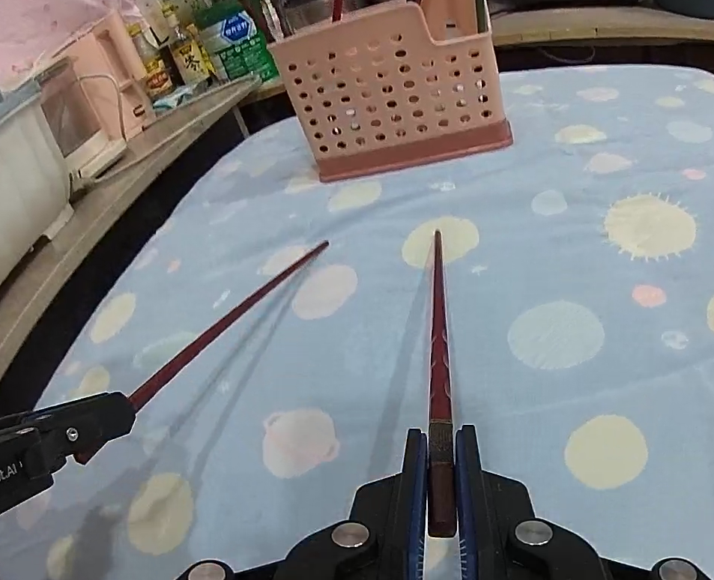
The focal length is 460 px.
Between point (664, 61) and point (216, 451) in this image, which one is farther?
point (664, 61)

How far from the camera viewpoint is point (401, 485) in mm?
90

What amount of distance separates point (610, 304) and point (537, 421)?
0.265 ft

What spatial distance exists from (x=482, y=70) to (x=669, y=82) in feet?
0.866

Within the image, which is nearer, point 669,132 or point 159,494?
point 159,494

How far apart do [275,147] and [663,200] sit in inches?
18.56

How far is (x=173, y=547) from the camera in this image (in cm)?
20.7

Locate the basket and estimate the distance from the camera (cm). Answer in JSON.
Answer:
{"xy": [396, 112], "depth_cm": 38.3}

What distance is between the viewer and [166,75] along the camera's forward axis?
1033 mm

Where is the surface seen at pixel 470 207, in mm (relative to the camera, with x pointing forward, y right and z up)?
(326, 81, 60)

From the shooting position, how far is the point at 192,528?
211 millimetres

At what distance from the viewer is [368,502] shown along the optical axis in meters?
0.086

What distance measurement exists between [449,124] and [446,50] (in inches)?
2.67

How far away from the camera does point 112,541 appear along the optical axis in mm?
222

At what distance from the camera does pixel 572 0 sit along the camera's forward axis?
0.697 m

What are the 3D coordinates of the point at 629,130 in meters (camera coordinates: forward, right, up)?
(0.345, 0.234, 0.150)

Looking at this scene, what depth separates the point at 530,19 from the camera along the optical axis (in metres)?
0.676

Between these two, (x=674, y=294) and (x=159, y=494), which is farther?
(x=159, y=494)
